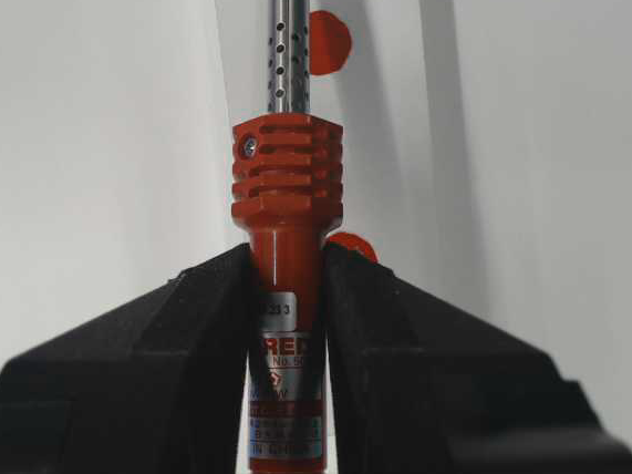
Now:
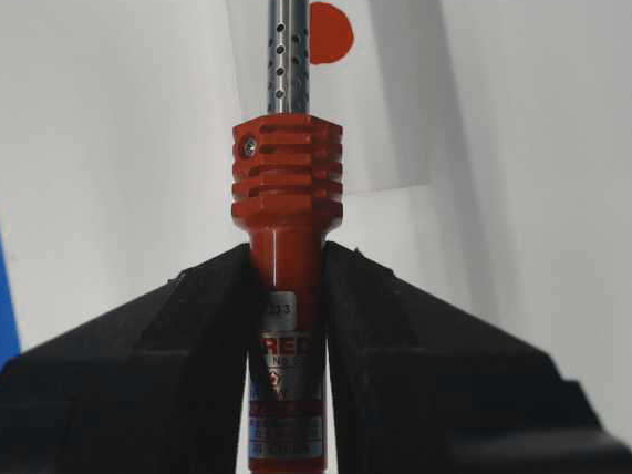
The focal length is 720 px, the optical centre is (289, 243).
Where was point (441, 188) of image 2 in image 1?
hidden
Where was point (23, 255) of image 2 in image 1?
hidden
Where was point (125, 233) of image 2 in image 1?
hidden
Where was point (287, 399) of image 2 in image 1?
moved
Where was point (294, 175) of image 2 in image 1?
moved
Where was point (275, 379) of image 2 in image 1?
moved
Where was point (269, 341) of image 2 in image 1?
moved
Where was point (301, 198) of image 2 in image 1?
moved
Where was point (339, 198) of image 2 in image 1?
on the gripper
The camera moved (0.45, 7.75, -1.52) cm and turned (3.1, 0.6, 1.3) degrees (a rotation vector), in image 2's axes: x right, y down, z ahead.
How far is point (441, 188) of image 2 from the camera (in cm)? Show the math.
Same point in image 1: hidden, so can't triangulate
Depth ≈ 23.9 cm
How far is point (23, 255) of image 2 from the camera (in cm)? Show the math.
Same point in image 1: hidden, so can't triangulate
Depth ≈ 23.7 cm
